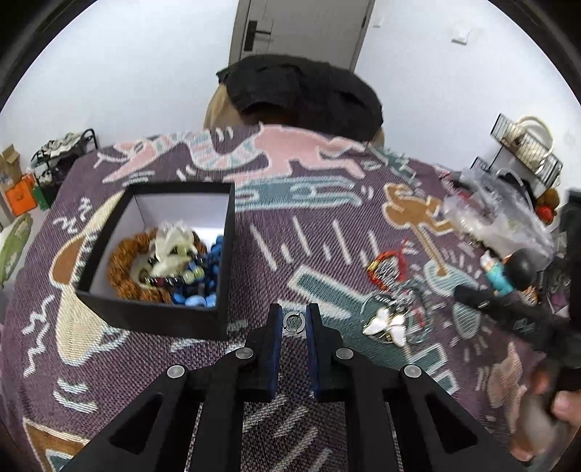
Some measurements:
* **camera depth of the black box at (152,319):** 11.9 centimeters
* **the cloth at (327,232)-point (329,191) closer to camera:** the cloth at (327,232)
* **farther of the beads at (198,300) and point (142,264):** point (142,264)
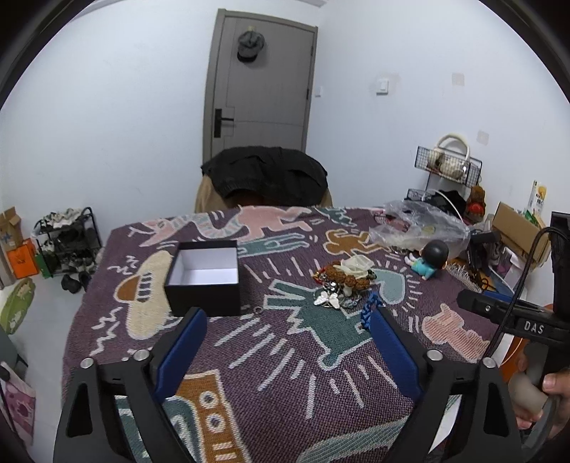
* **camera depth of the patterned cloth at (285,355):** 24.9 centimeters
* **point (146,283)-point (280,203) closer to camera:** point (146,283)
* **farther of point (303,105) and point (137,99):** point (303,105)
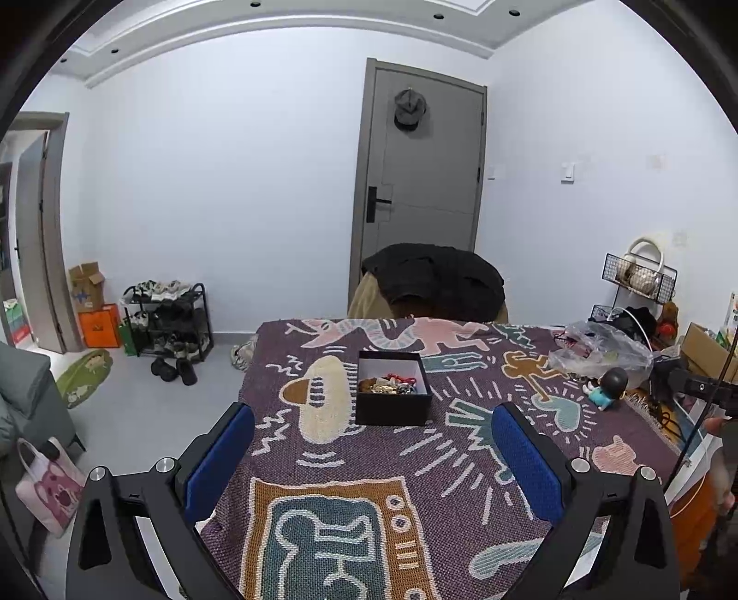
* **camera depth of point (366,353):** 46.9 centimeters
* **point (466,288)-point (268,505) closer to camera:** point (268,505)
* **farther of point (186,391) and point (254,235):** point (254,235)
